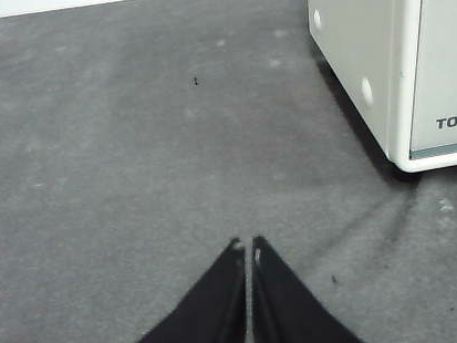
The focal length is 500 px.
lateral correction for the oven @ <391, 11> = right by 2.7 inches
the oven @ <391, 11> vertical displacement from fingertip boresight, wrist camera = up by 1.6 inches
fingertip advance needed to reach the oven @ <391, 11> = 5.2 inches
